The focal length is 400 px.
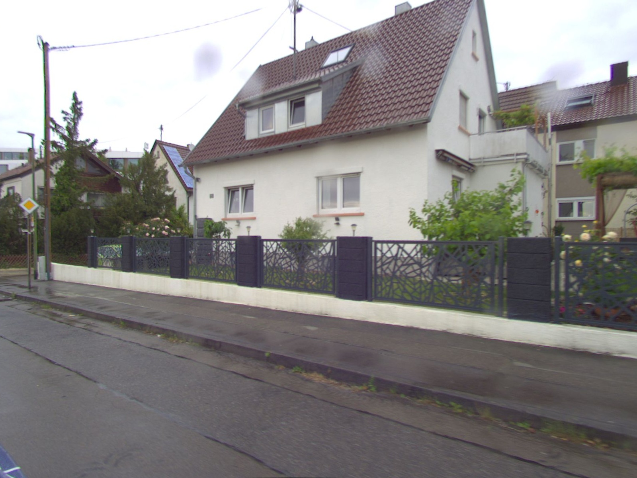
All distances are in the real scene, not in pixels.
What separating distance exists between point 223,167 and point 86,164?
77.8 ft

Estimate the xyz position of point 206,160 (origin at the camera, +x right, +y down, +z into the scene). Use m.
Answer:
(-4.35, -2.96, 15.18)

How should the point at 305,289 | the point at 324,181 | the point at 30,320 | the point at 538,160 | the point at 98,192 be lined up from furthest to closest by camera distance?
the point at 98,192 → the point at 538,160 → the point at 324,181 → the point at 30,320 → the point at 305,289

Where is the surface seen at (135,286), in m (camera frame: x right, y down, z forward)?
(-5.46, 1.39, 11.54)

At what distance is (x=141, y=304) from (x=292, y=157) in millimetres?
6558

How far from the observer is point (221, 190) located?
1533 cm

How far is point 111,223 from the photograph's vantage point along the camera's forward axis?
88.6ft

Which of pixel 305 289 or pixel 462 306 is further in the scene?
pixel 305 289

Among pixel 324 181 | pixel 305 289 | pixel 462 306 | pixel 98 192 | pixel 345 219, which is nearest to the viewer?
pixel 462 306

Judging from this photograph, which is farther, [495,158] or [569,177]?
[569,177]

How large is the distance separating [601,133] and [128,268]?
2111cm

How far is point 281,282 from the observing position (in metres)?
9.68

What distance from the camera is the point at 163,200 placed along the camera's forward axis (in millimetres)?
29366

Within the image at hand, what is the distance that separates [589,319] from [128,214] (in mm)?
28474

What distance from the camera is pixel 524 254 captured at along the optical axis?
18.1 ft

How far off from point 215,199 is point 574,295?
12.9m

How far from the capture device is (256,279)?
8559 mm

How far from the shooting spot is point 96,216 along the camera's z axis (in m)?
31.5

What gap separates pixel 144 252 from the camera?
13913 millimetres

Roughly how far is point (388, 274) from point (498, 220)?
6.20 feet

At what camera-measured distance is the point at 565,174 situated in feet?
66.4

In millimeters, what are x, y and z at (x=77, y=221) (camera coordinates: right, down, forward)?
(-15414, -1065, 24451)

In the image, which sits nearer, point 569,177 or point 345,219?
point 345,219
